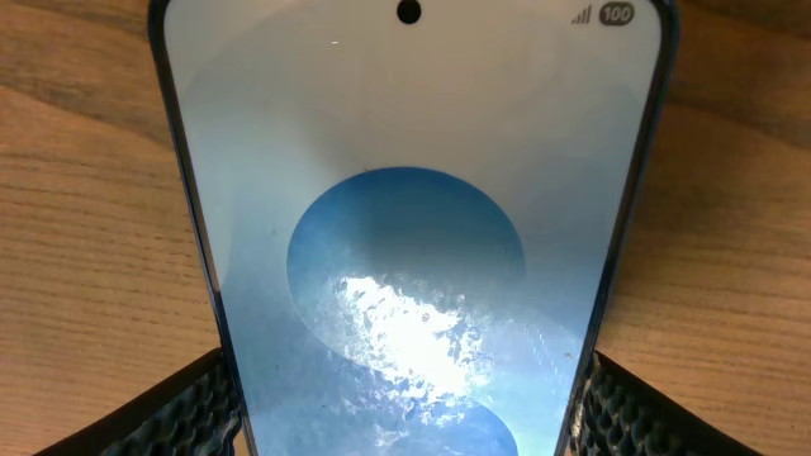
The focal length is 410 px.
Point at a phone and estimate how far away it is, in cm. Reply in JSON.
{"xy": [412, 133], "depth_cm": 6.9}
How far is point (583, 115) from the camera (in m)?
0.069
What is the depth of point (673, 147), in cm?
7.3
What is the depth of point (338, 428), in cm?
9.3
